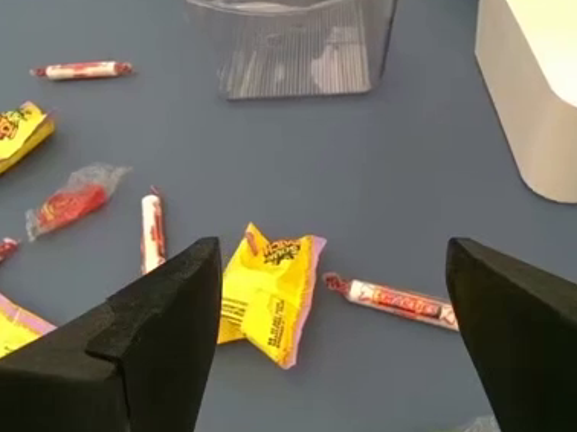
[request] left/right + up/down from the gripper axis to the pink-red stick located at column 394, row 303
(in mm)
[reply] 45 mm to the right, then 96 mm down.
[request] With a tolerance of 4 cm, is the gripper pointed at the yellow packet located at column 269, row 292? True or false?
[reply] False.
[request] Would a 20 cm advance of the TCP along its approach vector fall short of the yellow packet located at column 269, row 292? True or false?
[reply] False.
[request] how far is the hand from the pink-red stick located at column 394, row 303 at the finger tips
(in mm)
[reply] About 169 mm.
